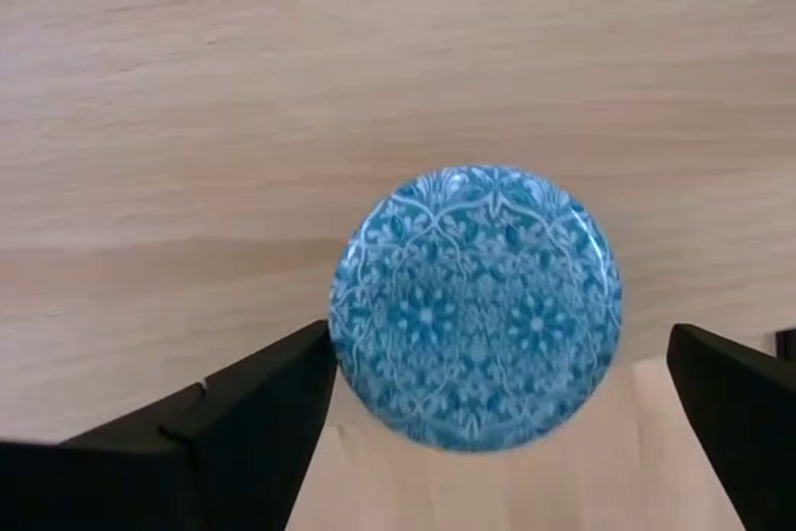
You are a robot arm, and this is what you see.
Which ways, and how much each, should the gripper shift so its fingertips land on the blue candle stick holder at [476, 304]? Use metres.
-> Left: 0.008 meters / up: 0.015 meters / back: 0.008 meters.
